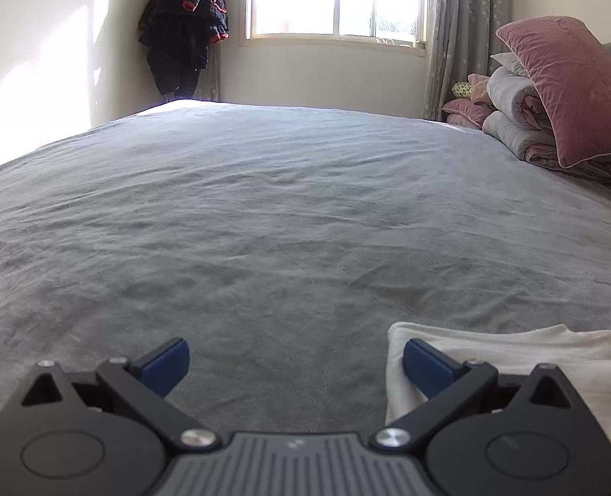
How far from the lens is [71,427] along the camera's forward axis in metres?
0.052

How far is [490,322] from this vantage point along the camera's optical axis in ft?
0.701

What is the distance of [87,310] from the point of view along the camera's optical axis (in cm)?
19.9

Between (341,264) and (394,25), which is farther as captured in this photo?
(394,25)

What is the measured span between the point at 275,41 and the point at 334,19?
0.506 metres

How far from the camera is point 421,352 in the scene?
0.418 feet

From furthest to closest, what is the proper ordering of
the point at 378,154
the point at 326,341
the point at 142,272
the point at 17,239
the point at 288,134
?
the point at 288,134, the point at 378,154, the point at 17,239, the point at 142,272, the point at 326,341

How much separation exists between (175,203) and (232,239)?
124mm

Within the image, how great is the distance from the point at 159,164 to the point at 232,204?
0.249 metres

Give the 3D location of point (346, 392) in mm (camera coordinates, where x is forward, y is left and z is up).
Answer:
(162, -22, -75)

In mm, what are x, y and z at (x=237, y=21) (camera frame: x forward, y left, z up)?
(2163, 520, 1810)

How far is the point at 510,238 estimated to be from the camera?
0.350m

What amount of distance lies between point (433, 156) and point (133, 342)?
71.2 centimetres

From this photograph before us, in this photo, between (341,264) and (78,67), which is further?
(78,67)

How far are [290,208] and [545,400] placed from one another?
1.073ft

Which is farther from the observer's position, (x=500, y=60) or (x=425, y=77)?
(x=425, y=77)

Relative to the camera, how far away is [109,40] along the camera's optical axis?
1588 millimetres

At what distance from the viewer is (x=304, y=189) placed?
431 millimetres

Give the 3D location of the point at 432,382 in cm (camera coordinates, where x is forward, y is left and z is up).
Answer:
(11.4, -4.9, -5.1)

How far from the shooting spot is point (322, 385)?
0.541 feet

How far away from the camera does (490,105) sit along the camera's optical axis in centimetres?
147.1

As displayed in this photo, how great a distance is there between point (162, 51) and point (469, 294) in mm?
2423

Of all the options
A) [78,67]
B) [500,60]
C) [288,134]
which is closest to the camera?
[288,134]
